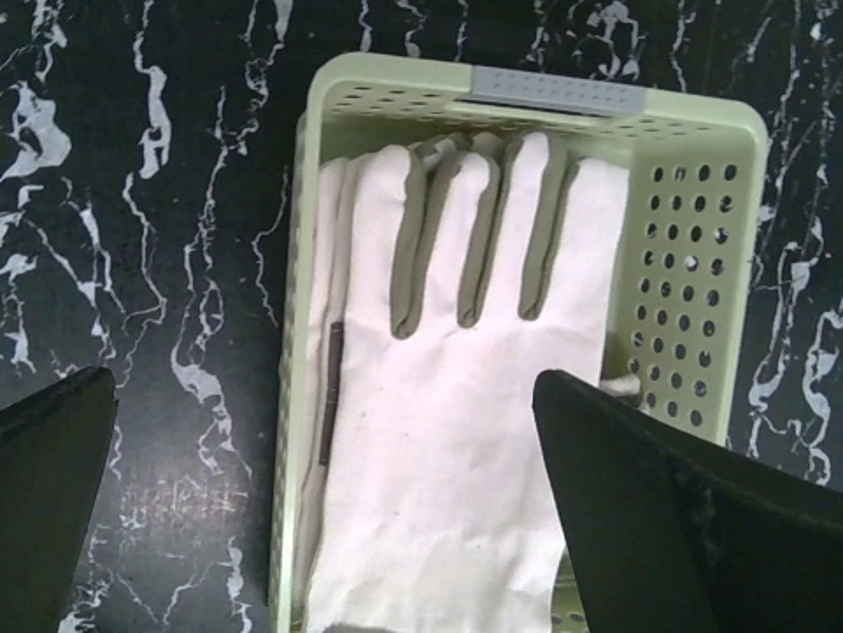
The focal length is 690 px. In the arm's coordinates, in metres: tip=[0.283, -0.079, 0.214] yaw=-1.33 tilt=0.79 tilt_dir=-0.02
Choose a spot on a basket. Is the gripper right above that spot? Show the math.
Basket: at (693, 151)
Going straight down, the gripper lands at: (226, 290)
Offset right in the picture ≈ 0.223 m
Offset up in the picture ≈ 0.069 m
Picture right, in the arm's axes = (cos(yaw), sin(yaw)) = (cos(-1.33), sin(-1.33)) = (0.238, -0.971)
Picture up, in the arm's axes = (-sin(yaw), cos(yaw)) = (0.971, 0.238)
Move = offset right × picture right + offset up × picture up = 0.223 × (0.238, -0.971) + 0.069 × (0.971, 0.238) = (0.120, -0.200) m
New position = tip + move = (0.283, -0.079) + (0.120, -0.200) = (0.403, -0.279) m
Distance to move = √(0.120² + (-0.200)²) = 0.233 m
Lined up (within 0.02 m)? 0.233 ≥ 0.02, so no
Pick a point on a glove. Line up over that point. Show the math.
Glove: at (439, 553)
Going straight down, the gripper lands at: (226, 290)
Offset right in the picture ≈ 0.100 m
Offset up in the picture ≈ -0.132 m
Picture right, in the arm's axes = (cos(yaw), sin(yaw)) = (cos(-1.33), sin(-1.33)) = (0.238, -0.971)
Picture up, in the arm's axes = (-sin(yaw), cos(yaw)) = (0.971, 0.238)
Move = offset right × picture right + offset up × picture up = 0.100 × (0.238, -0.971) + (-0.132) × (0.971, 0.238) = (-0.104, -0.129) m
New position = tip + move = (0.283, -0.079) + (-0.104, -0.129) = (0.179, -0.208) m
Distance to move = √((-0.104)² + (-0.129)²) = 0.166 m
Lined up to begin with (within 0.02 m)? 0.166 ≥ 0.02, so no
